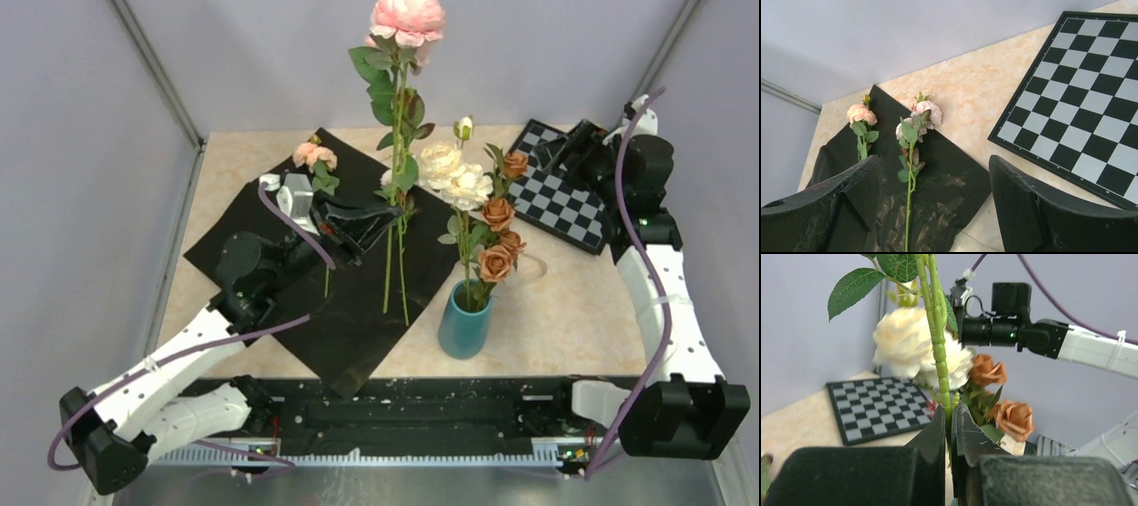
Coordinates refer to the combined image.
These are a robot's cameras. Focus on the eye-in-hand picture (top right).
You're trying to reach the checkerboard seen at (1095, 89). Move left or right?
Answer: right
